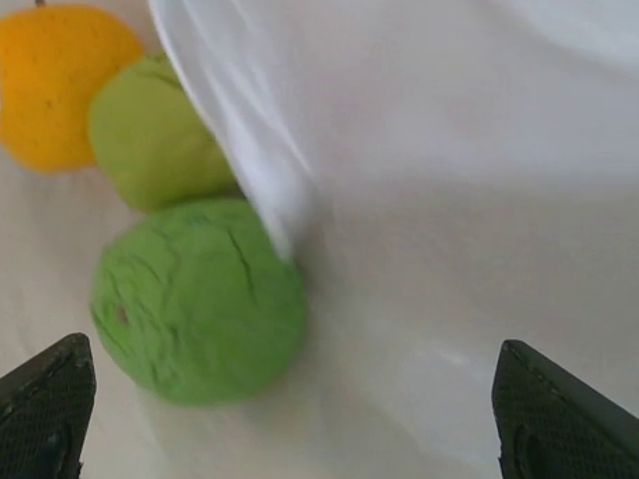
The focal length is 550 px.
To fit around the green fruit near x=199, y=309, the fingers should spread 6.1 centimetres.
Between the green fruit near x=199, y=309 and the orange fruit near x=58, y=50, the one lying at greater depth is the orange fruit.
